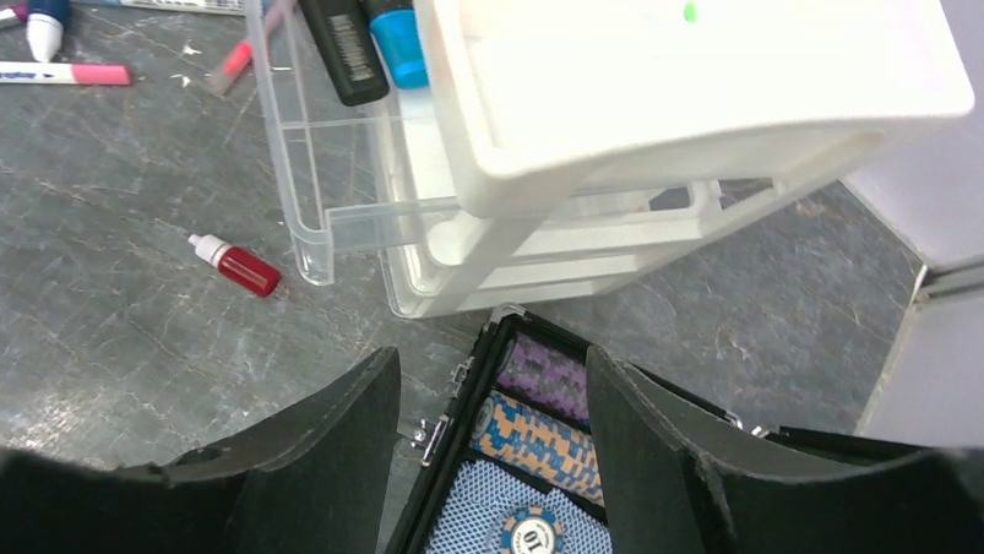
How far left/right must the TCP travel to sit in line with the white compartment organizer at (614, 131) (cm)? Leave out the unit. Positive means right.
+3.6
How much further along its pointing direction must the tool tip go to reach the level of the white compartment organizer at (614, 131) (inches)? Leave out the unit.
2.1
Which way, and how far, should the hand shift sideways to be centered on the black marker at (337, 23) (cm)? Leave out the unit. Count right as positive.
-7.3
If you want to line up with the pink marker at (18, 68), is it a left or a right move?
left
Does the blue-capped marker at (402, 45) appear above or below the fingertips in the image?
above
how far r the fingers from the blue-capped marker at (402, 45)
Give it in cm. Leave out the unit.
17.1
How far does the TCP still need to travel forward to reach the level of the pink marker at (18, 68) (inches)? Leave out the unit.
9.5
